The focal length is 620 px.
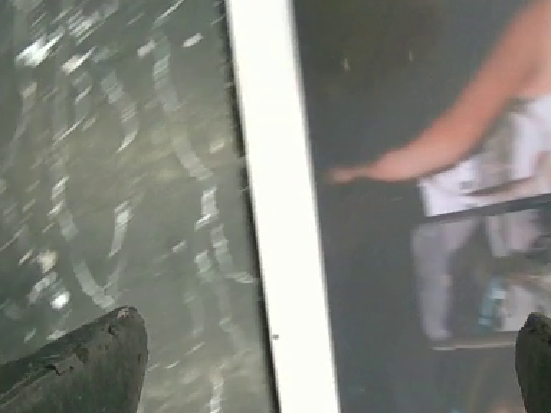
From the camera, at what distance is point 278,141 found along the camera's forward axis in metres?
0.369

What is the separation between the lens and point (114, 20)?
1.175 feet

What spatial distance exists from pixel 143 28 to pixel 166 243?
121 millimetres

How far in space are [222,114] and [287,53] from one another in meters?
0.052

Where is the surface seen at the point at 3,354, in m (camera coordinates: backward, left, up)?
(-0.338, 0.142, -0.079)

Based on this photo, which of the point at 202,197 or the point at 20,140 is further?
the point at 202,197

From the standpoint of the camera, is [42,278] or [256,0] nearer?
[42,278]

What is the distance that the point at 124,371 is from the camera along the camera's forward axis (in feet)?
0.448

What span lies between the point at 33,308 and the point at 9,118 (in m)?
0.100

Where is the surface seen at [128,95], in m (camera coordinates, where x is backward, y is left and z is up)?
(-0.360, 0.080, 0.061)

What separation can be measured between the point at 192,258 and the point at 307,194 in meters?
0.077

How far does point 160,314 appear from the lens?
0.363m

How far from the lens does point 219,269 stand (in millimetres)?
374

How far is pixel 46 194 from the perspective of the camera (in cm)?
34.6

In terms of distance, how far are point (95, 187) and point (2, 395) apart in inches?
10.57

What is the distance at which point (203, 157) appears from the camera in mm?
372

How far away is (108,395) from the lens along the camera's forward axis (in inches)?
5.00

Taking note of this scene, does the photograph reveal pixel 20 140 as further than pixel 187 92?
No

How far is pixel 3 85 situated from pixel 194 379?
190mm

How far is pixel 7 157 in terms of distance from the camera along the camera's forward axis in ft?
1.119

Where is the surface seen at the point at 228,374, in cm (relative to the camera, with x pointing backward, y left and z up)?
(-37.4, 2.8, -10.2)
